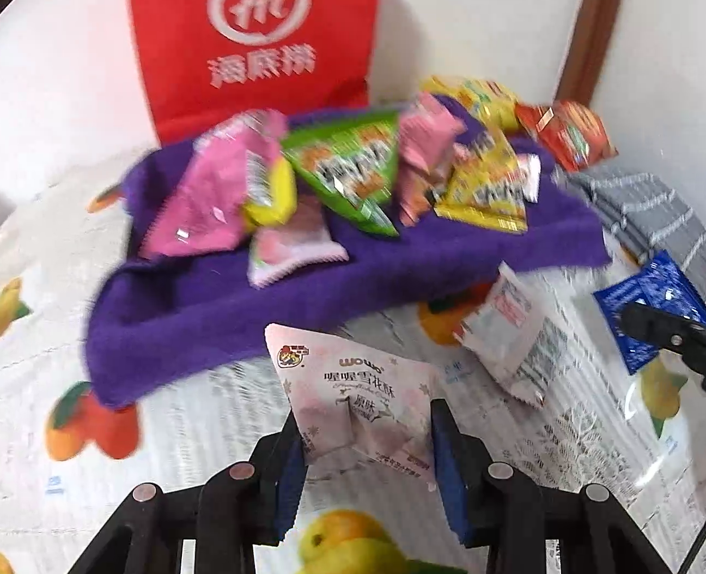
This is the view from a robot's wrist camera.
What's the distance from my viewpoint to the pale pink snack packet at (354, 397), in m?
I'd say 0.107 meters.
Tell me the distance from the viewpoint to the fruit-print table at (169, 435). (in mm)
136 millimeters.
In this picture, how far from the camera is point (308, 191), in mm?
Close to 199 millimeters.
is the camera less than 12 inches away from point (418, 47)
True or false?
false
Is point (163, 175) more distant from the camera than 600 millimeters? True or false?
false
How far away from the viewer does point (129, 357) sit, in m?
The camera is 0.132 meters from point (129, 357).
